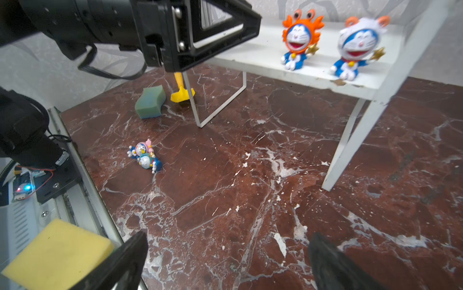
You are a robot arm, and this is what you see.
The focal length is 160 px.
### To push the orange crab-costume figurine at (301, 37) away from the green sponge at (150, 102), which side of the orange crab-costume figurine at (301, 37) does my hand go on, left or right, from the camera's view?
left

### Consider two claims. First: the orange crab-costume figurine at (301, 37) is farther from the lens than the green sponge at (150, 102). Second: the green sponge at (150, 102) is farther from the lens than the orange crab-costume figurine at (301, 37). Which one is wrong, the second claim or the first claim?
the first claim

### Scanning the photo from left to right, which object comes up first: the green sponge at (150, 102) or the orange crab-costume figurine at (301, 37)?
the green sponge

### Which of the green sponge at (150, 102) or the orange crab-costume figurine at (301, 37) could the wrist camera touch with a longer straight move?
the green sponge

